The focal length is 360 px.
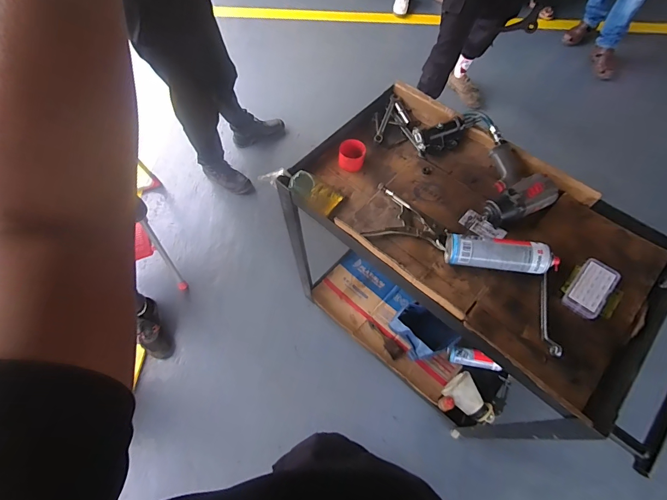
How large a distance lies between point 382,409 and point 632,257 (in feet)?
3.470

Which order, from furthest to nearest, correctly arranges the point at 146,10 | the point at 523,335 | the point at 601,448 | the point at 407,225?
the point at 601,448 → the point at 146,10 → the point at 407,225 → the point at 523,335

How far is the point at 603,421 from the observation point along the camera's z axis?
0.633 metres

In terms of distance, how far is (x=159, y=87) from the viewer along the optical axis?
1.824 metres

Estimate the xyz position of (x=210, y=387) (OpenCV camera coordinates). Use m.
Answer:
(-0.519, 0.580, 1.504)

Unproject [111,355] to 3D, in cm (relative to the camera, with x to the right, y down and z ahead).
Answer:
(-13.2, 6.3, 21.3)

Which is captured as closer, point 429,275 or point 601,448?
point 429,275

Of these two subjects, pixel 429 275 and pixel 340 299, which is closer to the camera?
pixel 429 275

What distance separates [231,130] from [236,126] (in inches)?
3.92

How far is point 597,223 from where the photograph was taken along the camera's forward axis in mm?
781

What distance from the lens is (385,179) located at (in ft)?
2.987

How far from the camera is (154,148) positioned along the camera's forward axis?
6.373ft

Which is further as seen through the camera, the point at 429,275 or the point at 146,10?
the point at 146,10

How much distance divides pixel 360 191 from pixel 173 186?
1461 mm

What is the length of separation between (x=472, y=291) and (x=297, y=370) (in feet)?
3.356

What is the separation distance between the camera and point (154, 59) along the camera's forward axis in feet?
4.222

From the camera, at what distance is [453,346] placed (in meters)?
1.405

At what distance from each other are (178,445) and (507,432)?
119.6 centimetres

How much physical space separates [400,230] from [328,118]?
1833 millimetres

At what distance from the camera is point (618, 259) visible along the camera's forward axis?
75.7cm

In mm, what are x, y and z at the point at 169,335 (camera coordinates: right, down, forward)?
(-724, 376, 1575)

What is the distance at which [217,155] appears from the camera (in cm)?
179.6

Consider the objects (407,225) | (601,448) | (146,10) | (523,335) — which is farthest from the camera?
(601,448)
